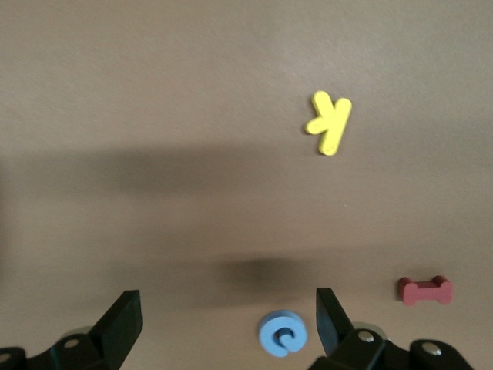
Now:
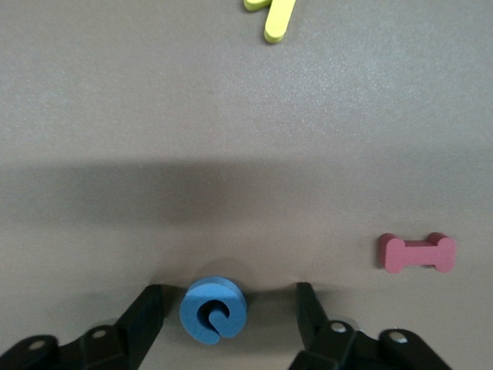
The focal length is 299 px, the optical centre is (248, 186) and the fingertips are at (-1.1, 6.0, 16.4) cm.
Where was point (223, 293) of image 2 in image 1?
[291, 322]
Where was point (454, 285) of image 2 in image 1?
[452, 311]
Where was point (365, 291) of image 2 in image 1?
[390, 318]
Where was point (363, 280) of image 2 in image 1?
[388, 310]
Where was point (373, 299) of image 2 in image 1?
[395, 322]
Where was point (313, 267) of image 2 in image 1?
[352, 301]
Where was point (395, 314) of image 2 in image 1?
[412, 333]
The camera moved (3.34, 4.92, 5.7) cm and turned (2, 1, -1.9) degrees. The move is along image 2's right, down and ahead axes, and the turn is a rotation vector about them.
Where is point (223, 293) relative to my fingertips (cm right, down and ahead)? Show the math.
Same point in image 1: (291, 322)
Lens distortion: small
Corrected for the turn = (291, 322) rotated by (-2, -1, 1.9) degrees = (282, 336)
Disparity in x = 282 - 223 = 59 px
Pixels from centre = 282 - 248 = 34 px
Depth = (focal length * move right - pixels from centre * move ahead) / disparity = (299 * 3.34 - 34 * 5.7) / 59 = (998.66 - 193.8) / 59 = 804.86 / 59 = 13.6 cm
Right of the camera = (x - centre x) * depth / focal length = (223 - 248) * 13.6 / 299 = -1.1 cm
Down from the camera = (y - centre y) * depth / focal length = (293 - 186) * 13.6 / 299 = 4.9 cm
From the fingertips = (right, down, depth) - fingertips = (-1.1, 4.9, 13.6) - (-1.1, 6.0, 16.4) = (0.0, -1.1, -2.8) cm
Between the fingers? maybe
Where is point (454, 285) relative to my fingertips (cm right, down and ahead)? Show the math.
Same point in image 1: (452, 311)
Lens distortion: small
Corrected for the turn = (452, 311) rotated by (-2, -1, 1.9) degrees = (443, 329)
Disparity in y = 329 - 285 = 44 px
Pixels from centre = 329 - 186 = 143 px
Depth = (focal length * move down - pixels from centre * move ahead) / disparity = (299 * 4.92 - 143 * 5.7) / 44 = (1471.08 - 815.1) / 44 = 655.98 / 44 = 14.9 cm
Right of the camera: about 10.4 cm
Down from the camera: about 5.0 cm
From the fingertips = (right, down, depth) - fingertips = (10.4, 5.0, 14.9) - (-1.1, 6.0, 16.4) = (11.5, -1.0, -1.5) cm
Between the fingers? no
